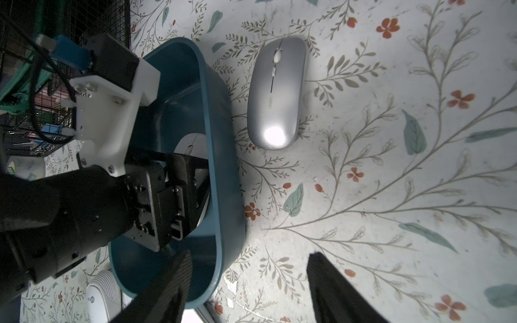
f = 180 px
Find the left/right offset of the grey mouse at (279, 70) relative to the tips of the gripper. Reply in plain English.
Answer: Taken left-right from the claw, the grey mouse at (279, 70) is located 2.7 cm right.
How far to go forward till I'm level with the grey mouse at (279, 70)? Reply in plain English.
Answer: The grey mouse at (279, 70) lies ahead of the gripper tips, along the gripper axis, by 13.9 cm.
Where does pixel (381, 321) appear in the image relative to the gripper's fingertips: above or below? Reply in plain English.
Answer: In the image, pixel (381, 321) is below the gripper's fingertips.
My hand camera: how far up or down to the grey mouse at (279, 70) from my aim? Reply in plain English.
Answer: In the end effector frame, the vertical misalignment between the approach axis and the grey mouse at (279, 70) is 8.0 cm up.
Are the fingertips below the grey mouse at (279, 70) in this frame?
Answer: Yes.
